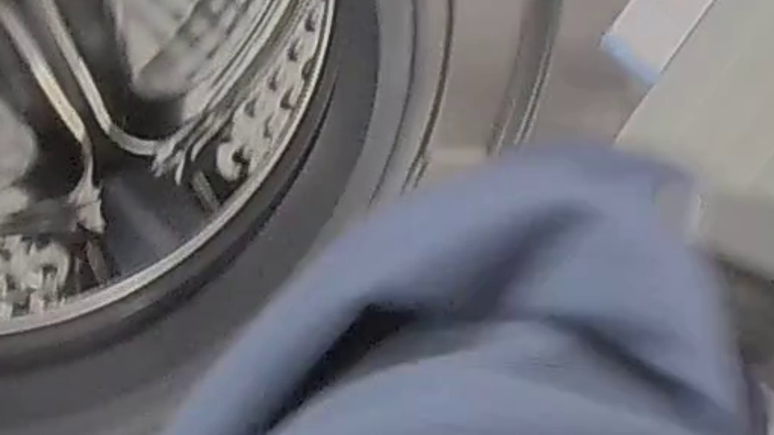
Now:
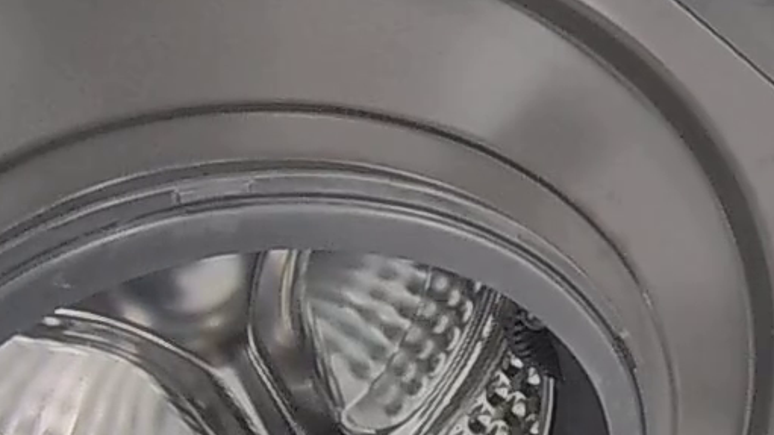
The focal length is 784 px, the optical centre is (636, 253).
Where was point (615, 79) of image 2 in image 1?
out of view
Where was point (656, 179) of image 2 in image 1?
out of view
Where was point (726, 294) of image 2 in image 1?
out of view
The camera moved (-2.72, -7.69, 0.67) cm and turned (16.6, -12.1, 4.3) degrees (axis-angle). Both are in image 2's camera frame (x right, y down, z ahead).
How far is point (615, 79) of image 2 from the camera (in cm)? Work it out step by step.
Match in image 1: out of view, so can't triangulate
Depth ~ 25.4 cm
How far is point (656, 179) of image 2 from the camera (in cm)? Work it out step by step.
Match in image 1: out of view, so can't triangulate
Depth ~ 28.3 cm
